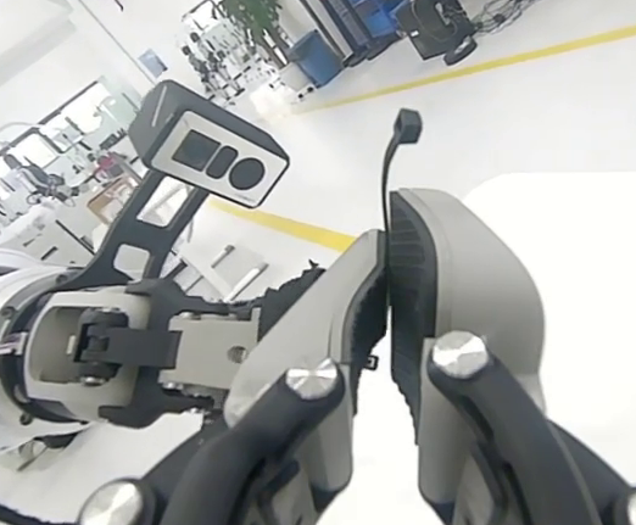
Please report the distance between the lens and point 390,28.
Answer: 466.3 cm
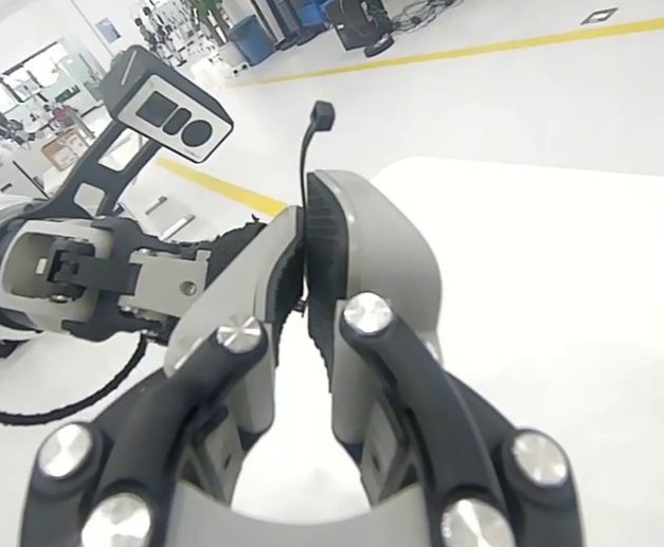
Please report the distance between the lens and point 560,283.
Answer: 40.7 cm
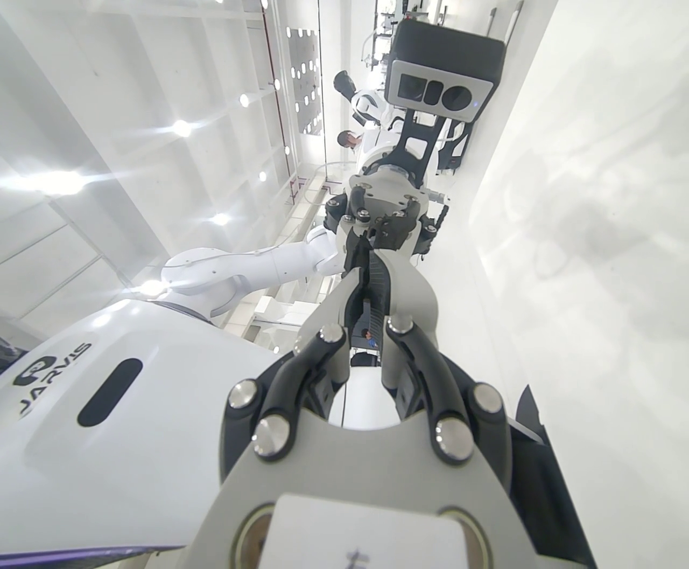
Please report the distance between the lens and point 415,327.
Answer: 8.5 cm
